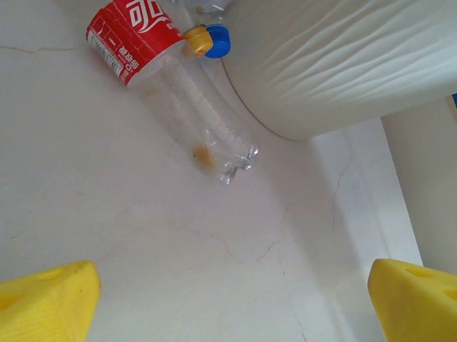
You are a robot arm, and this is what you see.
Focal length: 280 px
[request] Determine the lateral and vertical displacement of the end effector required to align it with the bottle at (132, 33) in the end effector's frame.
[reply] Shift it 71 mm to the left and 74 mm up.
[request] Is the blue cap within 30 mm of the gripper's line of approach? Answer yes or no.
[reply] no
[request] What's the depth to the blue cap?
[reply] Looks like 273 mm.
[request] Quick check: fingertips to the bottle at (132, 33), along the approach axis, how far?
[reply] 151 mm in the pointing direction.
